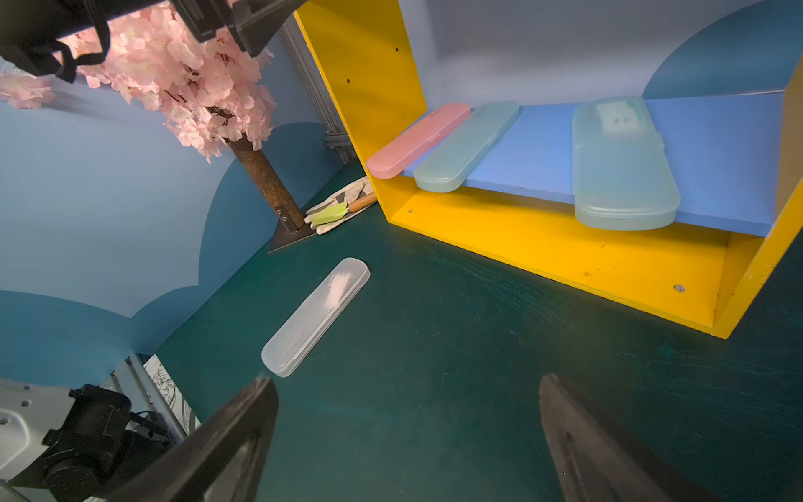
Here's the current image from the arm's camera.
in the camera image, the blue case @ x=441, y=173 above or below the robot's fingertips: Above.
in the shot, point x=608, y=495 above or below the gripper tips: Below.
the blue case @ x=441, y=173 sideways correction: 2 in right.
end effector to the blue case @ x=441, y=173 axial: 13 in.
